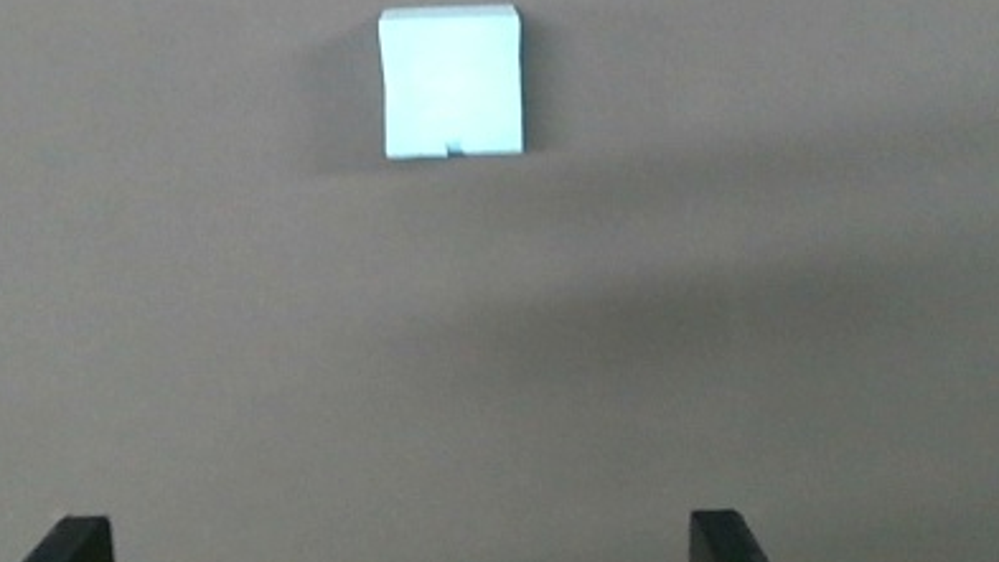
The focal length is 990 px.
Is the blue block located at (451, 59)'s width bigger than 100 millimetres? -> No
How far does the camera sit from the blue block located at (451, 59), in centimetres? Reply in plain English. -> Relative to the camera, the blue block located at (451, 59) sits at a depth of 43.0 centimetres.
